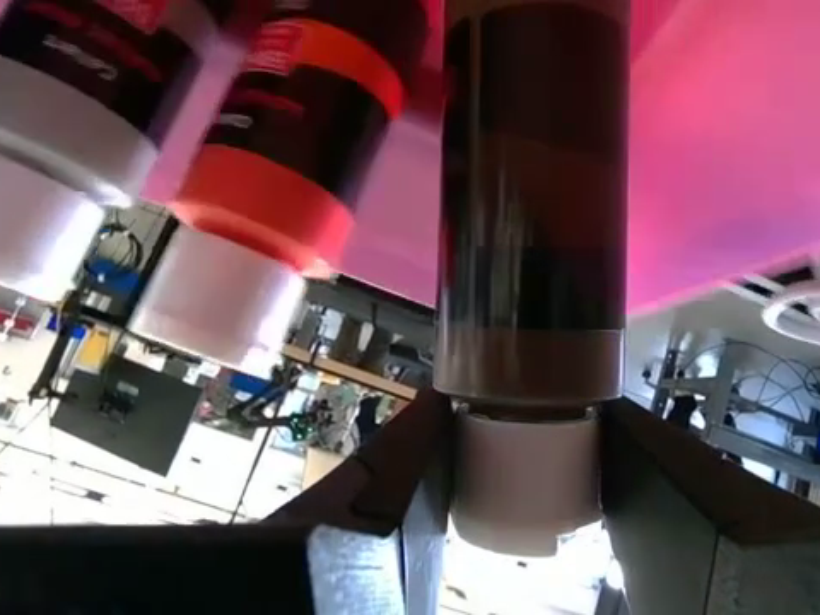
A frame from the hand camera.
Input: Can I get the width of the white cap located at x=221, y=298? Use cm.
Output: 2.7
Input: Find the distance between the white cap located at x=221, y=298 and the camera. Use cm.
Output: 10.1
